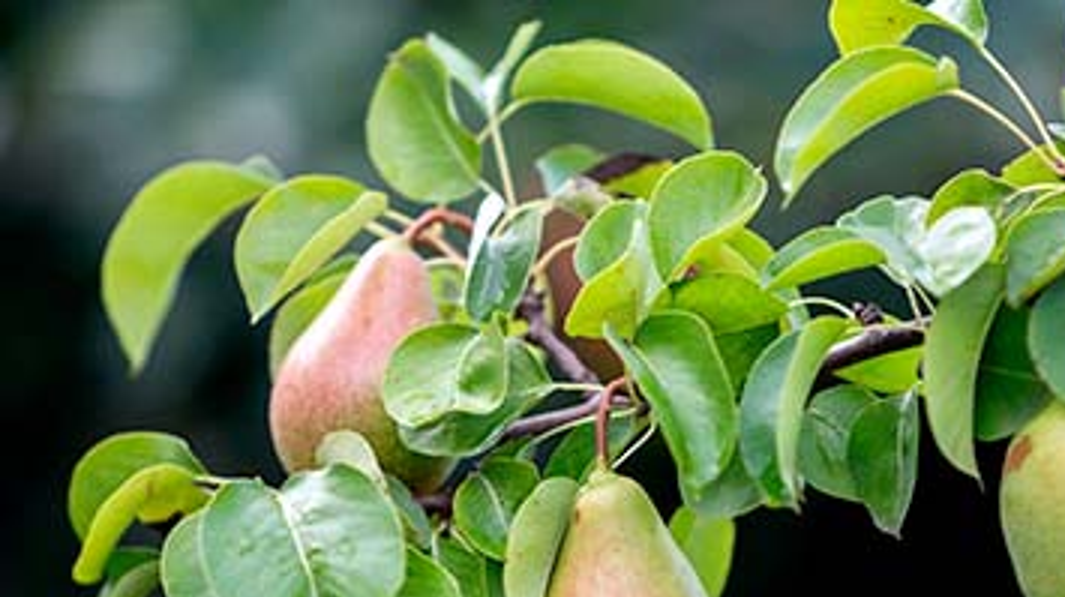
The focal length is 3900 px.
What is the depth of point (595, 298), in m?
1.170
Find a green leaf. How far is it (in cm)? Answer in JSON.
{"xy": [958, 364], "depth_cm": 110.2}
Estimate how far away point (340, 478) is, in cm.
114.2
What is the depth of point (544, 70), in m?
1.374
